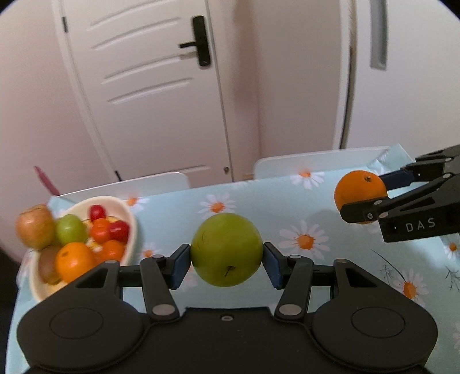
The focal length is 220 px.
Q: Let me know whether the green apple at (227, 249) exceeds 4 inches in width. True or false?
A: false
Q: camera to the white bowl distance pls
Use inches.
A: 11.7 inches
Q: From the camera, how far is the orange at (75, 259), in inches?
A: 7.9 inches
